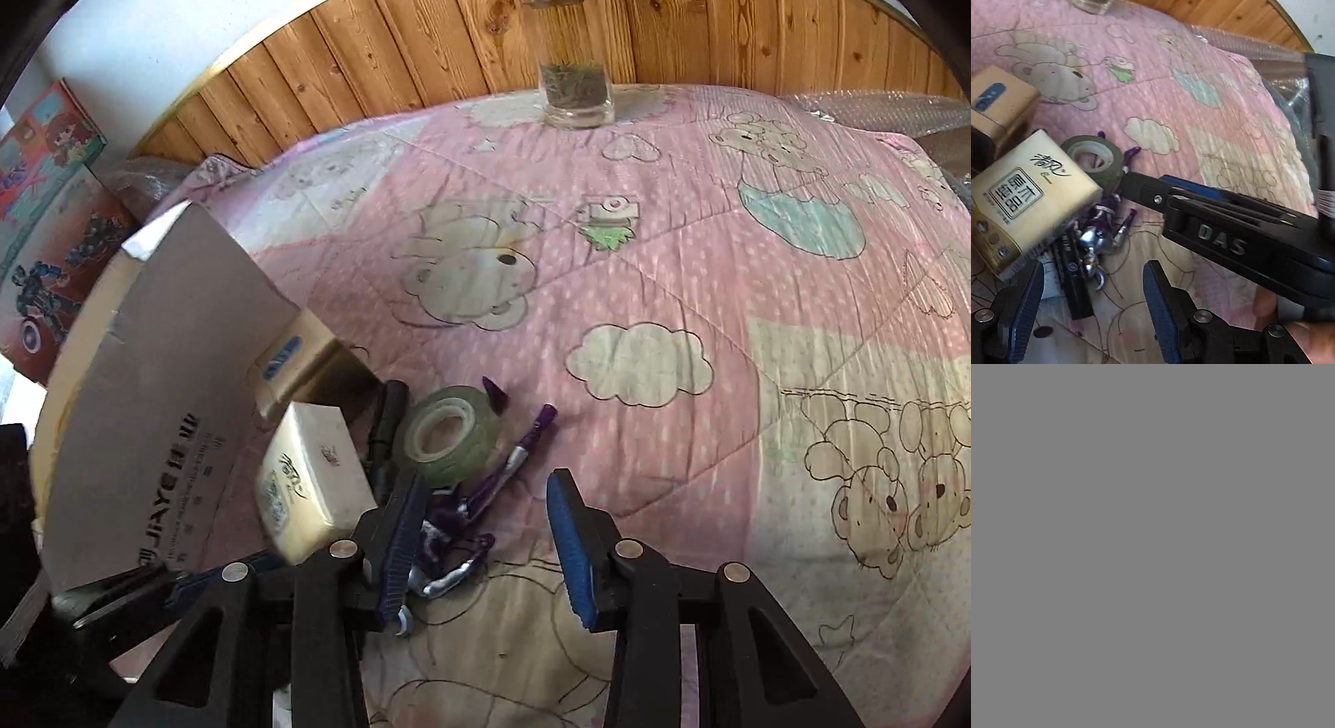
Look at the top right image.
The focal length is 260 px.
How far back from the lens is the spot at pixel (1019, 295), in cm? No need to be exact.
About 8 centimetres.

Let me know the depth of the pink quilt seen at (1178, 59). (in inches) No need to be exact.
16 inches from the camera.

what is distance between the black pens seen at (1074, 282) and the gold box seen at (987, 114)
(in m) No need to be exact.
Roughly 0.11 metres.

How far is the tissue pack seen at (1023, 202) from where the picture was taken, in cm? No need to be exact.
12 centimetres from the camera.

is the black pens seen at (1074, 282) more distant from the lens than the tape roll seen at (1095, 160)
nope

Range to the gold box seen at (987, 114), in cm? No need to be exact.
About 11 centimetres from the camera.

